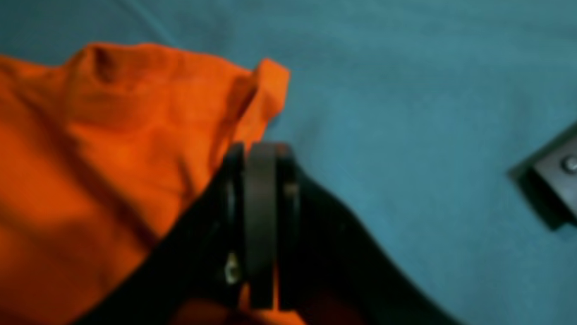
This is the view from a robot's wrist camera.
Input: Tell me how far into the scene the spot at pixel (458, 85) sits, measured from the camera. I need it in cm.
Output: 21 cm
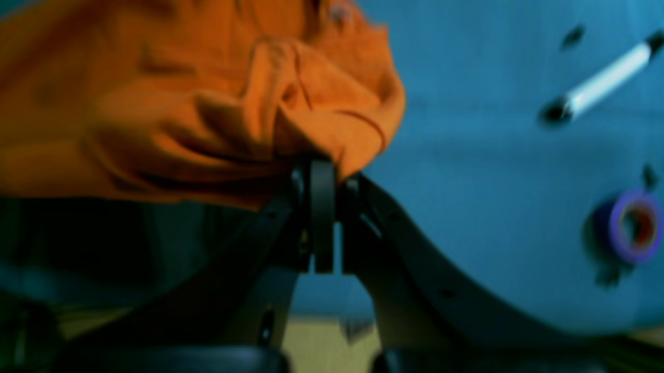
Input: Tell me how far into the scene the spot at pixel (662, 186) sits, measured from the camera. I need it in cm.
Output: 23 cm
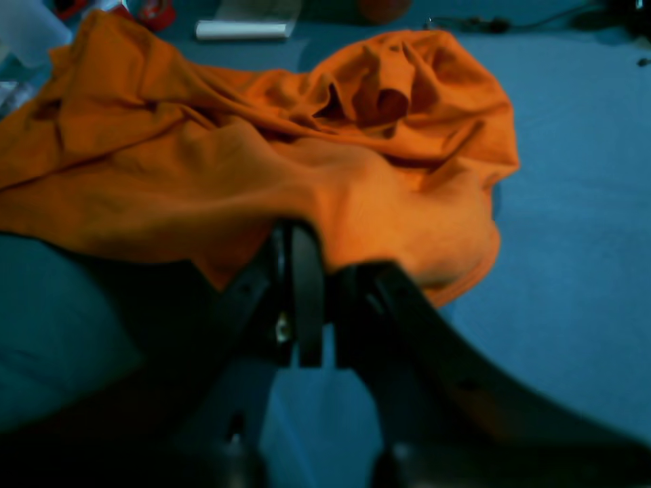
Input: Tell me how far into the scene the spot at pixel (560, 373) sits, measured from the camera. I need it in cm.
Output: 20 cm
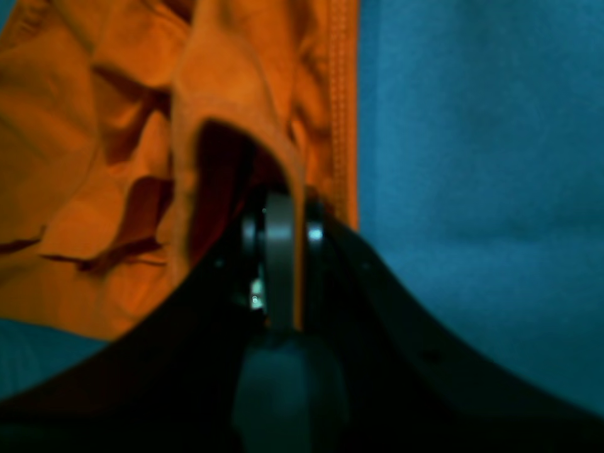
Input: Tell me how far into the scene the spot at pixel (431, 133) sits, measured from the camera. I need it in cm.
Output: 12 cm
